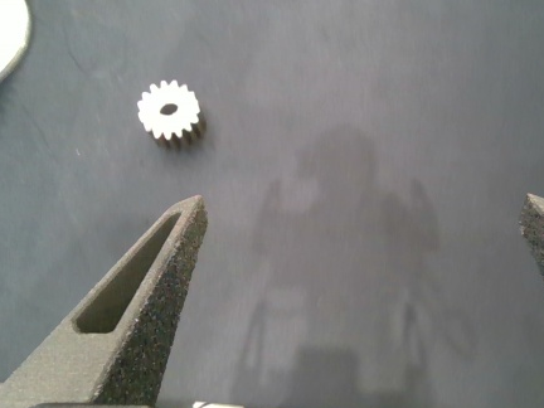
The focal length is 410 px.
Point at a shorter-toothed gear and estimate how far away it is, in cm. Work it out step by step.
Location: (170, 113)
Endpoints: (160, 85), (180, 144)
Size in the image = √((180 - 160)² + (144 - 85)²) = 62 px
Actual size ≈ 4.4 cm
Depth = focal length · actual size / size in the image = 410 · 4.4 / 62 = 29.1 cm
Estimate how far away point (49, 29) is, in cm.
32.8
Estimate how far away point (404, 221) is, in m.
0.302
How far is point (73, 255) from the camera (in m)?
0.284
